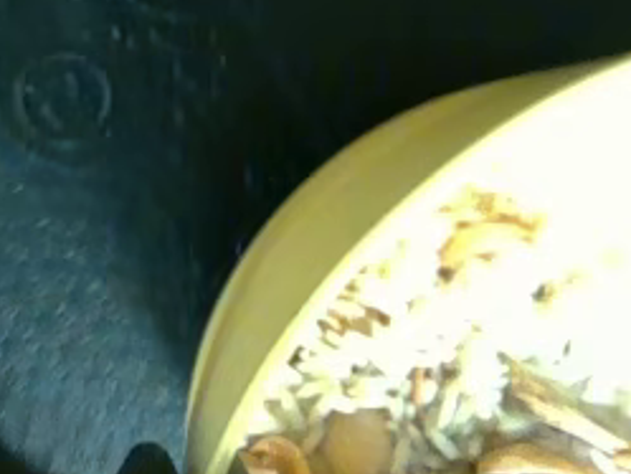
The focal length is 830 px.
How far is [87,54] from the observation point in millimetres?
118

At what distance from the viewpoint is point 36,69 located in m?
0.117

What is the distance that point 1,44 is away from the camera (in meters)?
0.114

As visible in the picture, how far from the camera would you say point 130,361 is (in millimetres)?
136

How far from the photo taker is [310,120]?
0.131 m

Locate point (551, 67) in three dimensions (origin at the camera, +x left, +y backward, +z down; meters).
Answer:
(-0.037, -0.139, -0.028)

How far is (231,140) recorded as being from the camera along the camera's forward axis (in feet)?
0.421

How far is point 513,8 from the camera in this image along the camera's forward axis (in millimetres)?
134

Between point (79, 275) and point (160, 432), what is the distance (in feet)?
0.106

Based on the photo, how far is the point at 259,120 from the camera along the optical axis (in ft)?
0.421

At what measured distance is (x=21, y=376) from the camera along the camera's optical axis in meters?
0.132

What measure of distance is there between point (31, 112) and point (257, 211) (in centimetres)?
3.9

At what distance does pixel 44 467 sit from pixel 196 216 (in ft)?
0.169

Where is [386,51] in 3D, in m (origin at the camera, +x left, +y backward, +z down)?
(-0.011, -0.130, -0.029)

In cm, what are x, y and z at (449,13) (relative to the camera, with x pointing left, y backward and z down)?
(-2.0, -13.1, -3.5)
